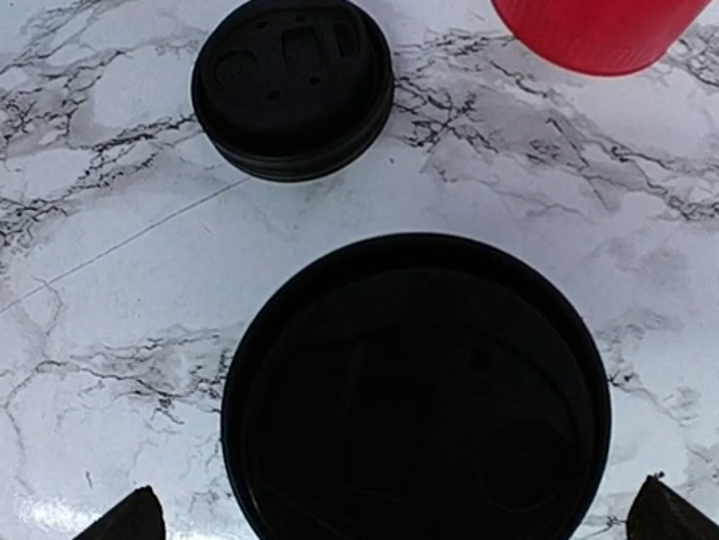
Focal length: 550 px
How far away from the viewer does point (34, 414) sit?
232 mm or so.
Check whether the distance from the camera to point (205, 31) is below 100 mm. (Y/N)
N.
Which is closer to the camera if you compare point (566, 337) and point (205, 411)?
Point (566, 337), by the look of it.
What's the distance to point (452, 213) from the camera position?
The camera is 231 mm from point (452, 213).
